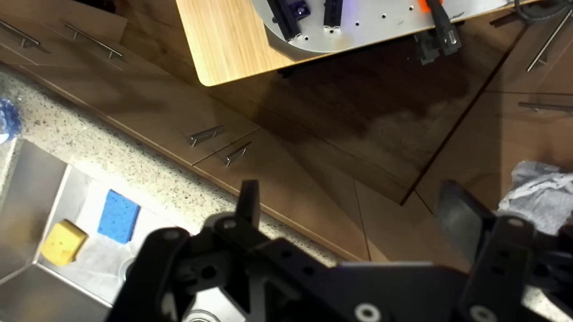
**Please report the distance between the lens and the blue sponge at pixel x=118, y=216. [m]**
0.738

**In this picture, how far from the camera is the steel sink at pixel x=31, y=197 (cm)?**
67.7

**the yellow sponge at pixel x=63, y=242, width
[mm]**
82

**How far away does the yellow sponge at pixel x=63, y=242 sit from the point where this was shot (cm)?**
77.1

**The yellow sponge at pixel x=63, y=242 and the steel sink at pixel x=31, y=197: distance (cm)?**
14.9

